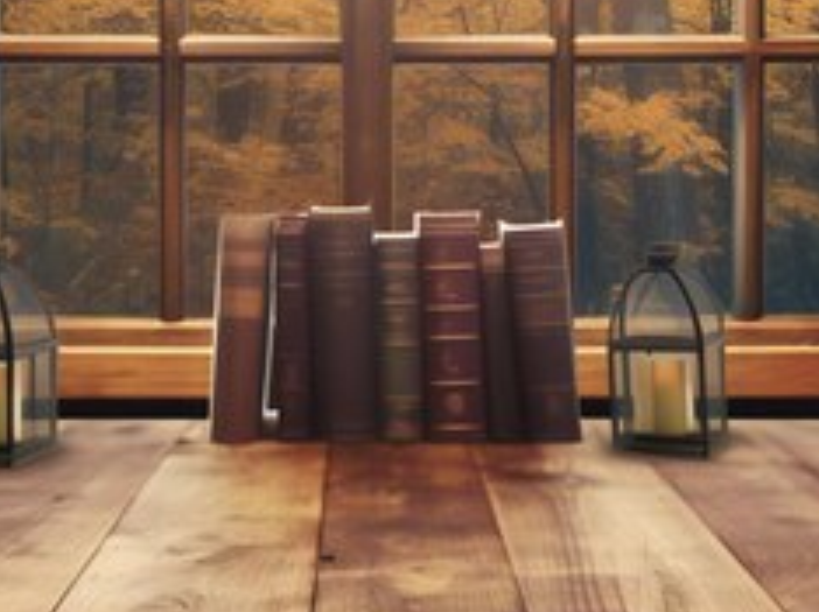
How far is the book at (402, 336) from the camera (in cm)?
176.0
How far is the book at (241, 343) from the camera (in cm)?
178.0
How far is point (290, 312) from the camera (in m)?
1.77
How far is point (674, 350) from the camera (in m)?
1.73
